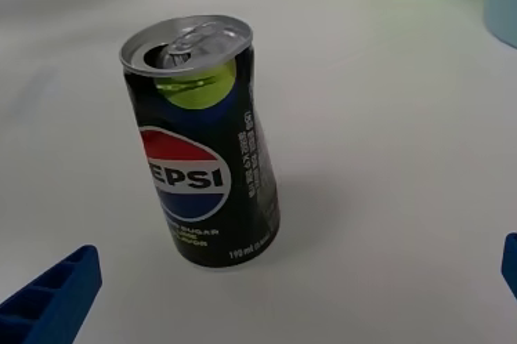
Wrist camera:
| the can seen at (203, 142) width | 5 centimetres. |
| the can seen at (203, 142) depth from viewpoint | 21 centimetres. |
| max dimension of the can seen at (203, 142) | 11 centimetres. |
